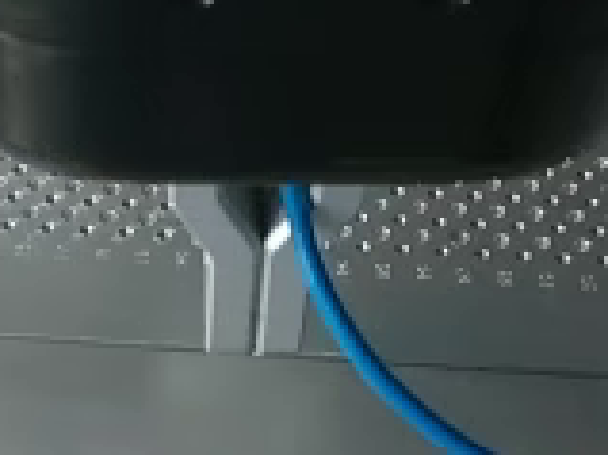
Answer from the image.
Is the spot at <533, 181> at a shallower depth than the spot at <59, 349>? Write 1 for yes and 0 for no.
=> 0
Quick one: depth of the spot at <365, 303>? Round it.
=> ~57 cm
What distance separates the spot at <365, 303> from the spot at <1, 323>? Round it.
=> ~17 cm
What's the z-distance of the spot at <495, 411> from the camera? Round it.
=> ~53 cm
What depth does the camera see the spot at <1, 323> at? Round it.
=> ~53 cm
